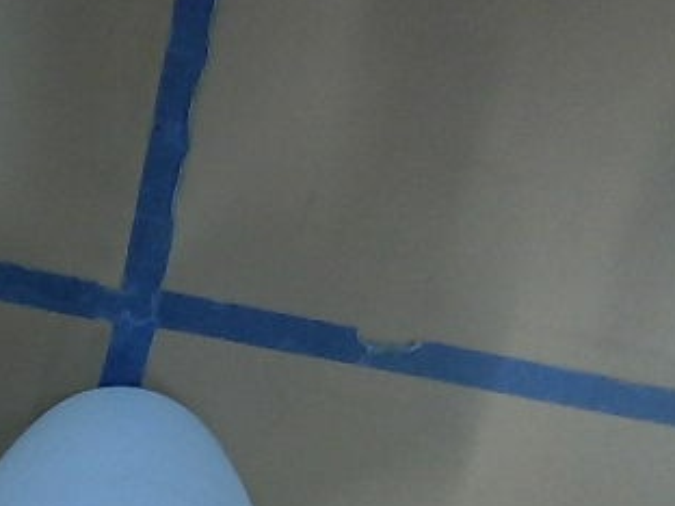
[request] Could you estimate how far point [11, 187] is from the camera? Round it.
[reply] 23 centimeters
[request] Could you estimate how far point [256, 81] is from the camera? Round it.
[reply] 23 centimeters
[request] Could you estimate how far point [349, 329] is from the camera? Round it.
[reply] 25 centimeters
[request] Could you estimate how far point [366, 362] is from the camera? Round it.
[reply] 25 centimeters
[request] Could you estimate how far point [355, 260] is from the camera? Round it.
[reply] 24 centimeters
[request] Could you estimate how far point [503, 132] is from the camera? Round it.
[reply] 24 centimeters
